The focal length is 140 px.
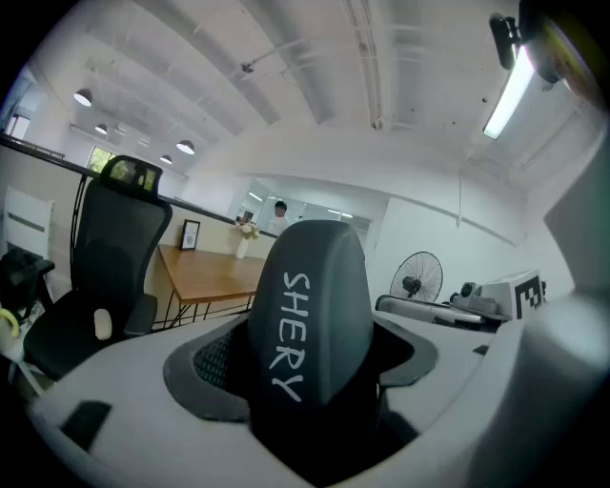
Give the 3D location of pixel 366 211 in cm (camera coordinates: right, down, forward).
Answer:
(166.0, -89.6, 371.9)

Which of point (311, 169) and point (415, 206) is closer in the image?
point (415, 206)

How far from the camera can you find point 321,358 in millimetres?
63

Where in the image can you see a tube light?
(510,91)

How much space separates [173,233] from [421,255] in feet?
7.591

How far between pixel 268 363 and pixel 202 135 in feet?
19.373

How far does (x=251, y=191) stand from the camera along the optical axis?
4165mm

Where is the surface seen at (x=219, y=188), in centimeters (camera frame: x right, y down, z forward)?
(-246.6, -159.3, 361.5)

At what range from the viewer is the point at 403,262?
1.572m

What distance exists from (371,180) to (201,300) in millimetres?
2328

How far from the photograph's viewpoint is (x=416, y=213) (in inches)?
64.54

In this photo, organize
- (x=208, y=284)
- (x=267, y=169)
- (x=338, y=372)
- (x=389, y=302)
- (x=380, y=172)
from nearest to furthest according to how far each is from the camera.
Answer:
(x=338, y=372) < (x=389, y=302) < (x=208, y=284) < (x=380, y=172) < (x=267, y=169)

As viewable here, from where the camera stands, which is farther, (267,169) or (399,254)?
(267,169)

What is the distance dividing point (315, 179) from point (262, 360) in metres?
2.598

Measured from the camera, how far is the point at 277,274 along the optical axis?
8.4 centimetres

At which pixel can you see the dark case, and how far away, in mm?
(310, 324), 69 mm

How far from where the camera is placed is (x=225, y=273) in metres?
0.755

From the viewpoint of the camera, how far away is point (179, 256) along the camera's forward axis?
26.08 inches

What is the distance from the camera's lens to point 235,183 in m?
3.536
